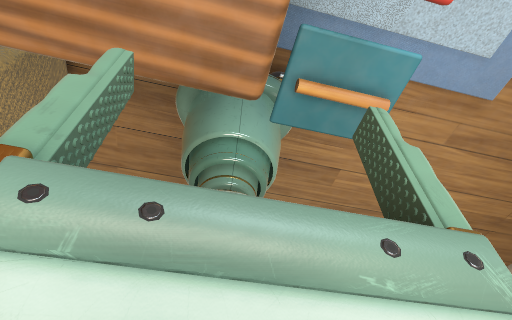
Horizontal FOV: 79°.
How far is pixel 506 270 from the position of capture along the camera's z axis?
71 mm

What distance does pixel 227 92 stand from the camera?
0.558 metres

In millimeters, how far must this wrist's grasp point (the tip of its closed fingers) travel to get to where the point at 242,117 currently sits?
826

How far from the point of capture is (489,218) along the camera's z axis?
2.003m

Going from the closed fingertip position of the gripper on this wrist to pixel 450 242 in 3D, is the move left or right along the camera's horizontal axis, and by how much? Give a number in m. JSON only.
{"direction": "right", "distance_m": 0.047}

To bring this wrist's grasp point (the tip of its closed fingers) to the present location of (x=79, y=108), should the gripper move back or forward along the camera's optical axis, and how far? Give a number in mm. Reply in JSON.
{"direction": "back", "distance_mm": 53}

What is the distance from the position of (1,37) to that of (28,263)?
615 millimetres

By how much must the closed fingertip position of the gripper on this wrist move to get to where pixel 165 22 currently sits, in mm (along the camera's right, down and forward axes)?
(-138, -182, 329)

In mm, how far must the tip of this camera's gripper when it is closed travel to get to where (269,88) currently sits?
1004

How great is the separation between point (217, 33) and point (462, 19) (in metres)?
1.157

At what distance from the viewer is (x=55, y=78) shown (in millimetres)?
1237

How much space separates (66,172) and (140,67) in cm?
51.5

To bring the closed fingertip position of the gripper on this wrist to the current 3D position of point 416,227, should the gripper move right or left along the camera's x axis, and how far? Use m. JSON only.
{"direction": "right", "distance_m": 0.039}

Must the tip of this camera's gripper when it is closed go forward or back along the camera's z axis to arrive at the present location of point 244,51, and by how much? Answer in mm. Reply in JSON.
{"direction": "forward", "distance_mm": 358}

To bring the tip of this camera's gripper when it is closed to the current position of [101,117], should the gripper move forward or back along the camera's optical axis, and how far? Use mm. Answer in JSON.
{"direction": "back", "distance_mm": 39}

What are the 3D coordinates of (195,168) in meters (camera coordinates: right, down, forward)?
(-0.177, 0.025, 0.912)

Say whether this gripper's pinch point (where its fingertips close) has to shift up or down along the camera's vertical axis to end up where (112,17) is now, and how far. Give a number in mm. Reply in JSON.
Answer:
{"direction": "up", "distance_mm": 187}

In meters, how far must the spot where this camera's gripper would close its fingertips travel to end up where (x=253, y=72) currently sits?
0.400

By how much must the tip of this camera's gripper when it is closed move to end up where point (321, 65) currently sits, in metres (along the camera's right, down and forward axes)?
(0.118, -0.139, 0.407)

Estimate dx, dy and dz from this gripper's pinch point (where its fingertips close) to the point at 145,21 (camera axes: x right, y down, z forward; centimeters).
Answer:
(-16.8, -18.3, 32.8)
